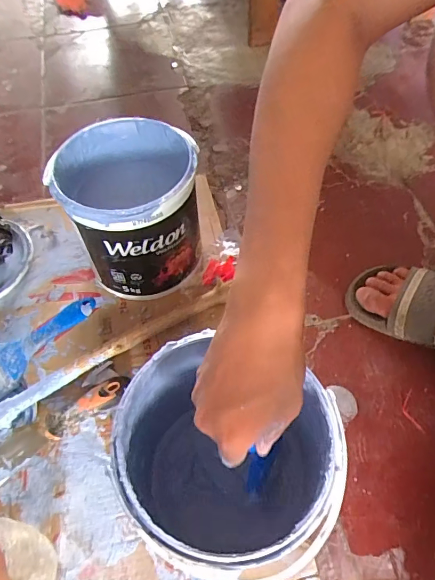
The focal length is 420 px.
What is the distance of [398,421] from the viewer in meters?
0.52

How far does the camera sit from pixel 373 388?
54.7 cm

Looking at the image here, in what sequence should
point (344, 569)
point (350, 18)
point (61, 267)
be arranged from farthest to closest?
point (61, 267)
point (344, 569)
point (350, 18)

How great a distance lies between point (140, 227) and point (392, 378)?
0.38m

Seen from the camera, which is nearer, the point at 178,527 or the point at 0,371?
the point at 178,527

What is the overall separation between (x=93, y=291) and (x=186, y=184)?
245 mm

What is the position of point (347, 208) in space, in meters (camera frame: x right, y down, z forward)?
(0.230, -0.143, 0.736)

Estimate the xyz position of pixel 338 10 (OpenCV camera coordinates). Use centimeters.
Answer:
(8.4, -19.4, 29.0)

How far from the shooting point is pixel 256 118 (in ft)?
0.98

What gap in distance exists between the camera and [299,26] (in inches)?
11.87

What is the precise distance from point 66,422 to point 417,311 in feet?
1.52

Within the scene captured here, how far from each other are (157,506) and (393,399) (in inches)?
12.55

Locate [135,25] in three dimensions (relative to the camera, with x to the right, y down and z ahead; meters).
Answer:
(-0.236, -0.759, 1.197)

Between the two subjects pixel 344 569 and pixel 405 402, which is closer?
pixel 344 569

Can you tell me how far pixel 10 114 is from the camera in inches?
37.88

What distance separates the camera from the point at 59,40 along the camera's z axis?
1184mm

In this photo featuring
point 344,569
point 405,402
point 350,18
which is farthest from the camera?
point 405,402

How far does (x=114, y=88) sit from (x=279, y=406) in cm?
102.8

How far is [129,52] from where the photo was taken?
103.9 cm

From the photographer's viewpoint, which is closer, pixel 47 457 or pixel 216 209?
pixel 47 457

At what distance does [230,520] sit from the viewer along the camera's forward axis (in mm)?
480

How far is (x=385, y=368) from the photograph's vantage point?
0.56m

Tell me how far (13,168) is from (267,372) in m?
0.80
